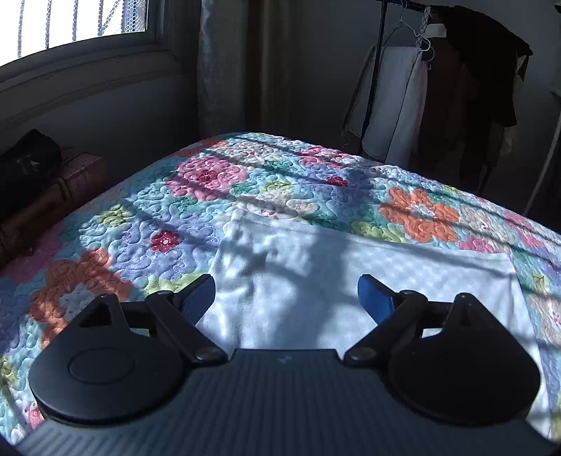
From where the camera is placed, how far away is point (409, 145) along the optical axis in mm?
768

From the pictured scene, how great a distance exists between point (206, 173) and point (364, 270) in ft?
1.219

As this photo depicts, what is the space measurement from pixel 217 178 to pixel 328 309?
0.349 m

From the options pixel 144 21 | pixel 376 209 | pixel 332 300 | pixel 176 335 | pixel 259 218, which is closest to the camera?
pixel 176 335

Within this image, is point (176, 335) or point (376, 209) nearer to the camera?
point (176, 335)

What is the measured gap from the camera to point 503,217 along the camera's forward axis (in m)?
0.489

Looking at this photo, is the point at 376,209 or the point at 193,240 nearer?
the point at 193,240

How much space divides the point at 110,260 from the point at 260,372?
14.13 inches

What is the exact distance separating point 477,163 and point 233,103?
91.5 centimetres

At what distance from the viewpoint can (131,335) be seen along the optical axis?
62 mm

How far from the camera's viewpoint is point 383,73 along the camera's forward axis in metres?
0.770

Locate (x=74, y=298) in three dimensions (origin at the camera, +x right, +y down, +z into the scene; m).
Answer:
(-0.275, 0.108, 0.250)

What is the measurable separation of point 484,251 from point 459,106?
0.562 metres

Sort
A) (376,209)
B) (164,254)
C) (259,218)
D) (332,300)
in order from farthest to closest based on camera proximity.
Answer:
1. (376,209)
2. (259,218)
3. (164,254)
4. (332,300)

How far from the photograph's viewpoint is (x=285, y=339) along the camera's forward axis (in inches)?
10.09

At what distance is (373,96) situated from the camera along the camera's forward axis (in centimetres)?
84.7

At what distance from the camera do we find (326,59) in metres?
0.965

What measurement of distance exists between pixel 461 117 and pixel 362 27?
0.524 m

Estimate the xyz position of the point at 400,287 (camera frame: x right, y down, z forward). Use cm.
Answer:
(15.9, 9.6, 32.1)

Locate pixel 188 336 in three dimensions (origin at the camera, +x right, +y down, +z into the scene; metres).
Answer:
(-0.028, 0.036, 0.069)

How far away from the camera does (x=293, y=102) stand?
3.676ft

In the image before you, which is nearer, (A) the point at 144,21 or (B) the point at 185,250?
(B) the point at 185,250

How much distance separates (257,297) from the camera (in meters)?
0.300
